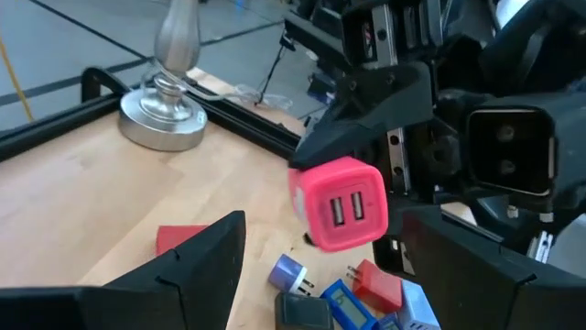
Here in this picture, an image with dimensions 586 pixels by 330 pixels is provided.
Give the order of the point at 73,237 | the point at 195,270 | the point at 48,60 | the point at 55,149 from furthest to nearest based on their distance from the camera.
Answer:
1. the point at 48,60
2. the point at 55,149
3. the point at 73,237
4. the point at 195,270

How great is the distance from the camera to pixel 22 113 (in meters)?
1.45

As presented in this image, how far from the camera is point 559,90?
0.18m

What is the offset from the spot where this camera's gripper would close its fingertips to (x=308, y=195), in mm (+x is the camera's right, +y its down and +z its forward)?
(-5, -8, 7)

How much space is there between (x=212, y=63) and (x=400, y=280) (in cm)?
274.3

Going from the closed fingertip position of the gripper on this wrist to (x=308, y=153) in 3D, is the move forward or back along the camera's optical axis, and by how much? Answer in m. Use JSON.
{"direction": "forward", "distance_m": 0.023}

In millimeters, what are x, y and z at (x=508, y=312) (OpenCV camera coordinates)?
(44, 30, 60)

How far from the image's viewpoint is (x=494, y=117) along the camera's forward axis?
0.15m

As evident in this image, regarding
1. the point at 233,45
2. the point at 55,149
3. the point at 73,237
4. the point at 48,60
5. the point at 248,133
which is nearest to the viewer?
the point at 73,237

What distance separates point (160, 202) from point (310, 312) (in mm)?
218

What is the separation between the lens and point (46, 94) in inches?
63.25

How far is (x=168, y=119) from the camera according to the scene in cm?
43.2

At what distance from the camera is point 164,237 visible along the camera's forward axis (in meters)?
0.30

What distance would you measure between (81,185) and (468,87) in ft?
1.30

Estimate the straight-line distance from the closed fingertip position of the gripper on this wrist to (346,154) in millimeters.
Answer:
41

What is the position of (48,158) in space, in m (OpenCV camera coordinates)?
(-0.289, -0.012, 0.344)

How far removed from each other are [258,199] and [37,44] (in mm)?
2367

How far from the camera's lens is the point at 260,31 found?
13.897 feet

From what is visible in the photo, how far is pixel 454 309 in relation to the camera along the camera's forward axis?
7.8 cm

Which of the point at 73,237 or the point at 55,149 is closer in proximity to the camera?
the point at 73,237

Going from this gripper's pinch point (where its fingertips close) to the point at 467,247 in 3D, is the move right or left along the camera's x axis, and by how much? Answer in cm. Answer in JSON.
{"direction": "right", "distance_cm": 3.3}

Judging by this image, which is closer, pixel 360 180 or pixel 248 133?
pixel 360 180

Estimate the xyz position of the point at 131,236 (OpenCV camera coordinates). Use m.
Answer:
(-0.174, 0.073, 0.312)

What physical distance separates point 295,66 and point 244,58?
665 millimetres

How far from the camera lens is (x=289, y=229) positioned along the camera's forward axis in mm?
414

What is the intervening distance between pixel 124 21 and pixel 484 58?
3332 mm
